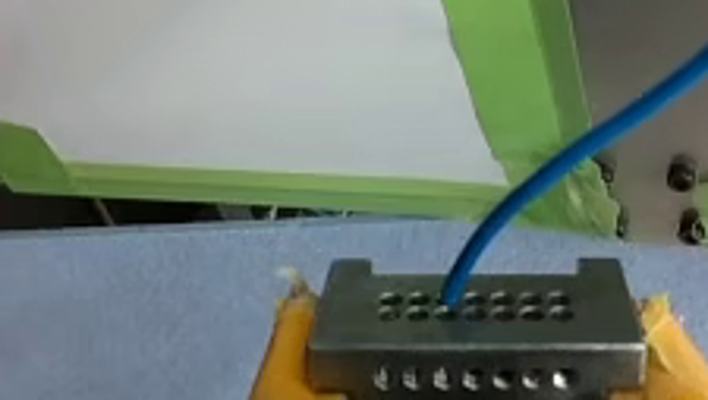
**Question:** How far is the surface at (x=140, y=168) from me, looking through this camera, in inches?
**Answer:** Its depth is about 18.9 in.

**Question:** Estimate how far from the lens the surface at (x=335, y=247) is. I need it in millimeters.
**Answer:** Around 451 mm.

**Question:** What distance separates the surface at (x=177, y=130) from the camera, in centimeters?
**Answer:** That's 44.5 cm.

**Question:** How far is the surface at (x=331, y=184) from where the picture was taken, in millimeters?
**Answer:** Roughly 432 mm.

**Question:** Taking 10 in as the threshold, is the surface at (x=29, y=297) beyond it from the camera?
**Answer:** Yes.

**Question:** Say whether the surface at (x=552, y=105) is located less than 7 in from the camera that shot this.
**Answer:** No.

